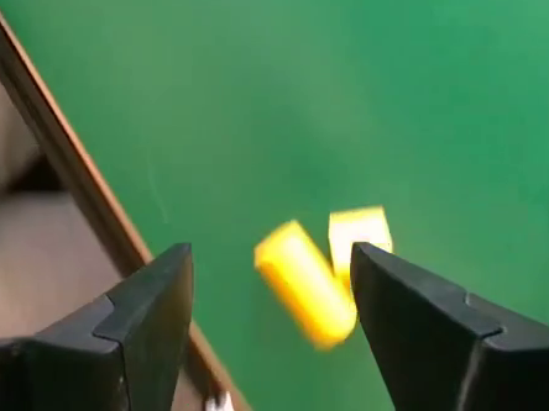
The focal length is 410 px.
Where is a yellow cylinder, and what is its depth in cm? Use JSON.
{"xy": [293, 267], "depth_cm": 23.0}
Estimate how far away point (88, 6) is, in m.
0.250
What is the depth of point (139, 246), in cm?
26.8
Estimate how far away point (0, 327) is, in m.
0.382
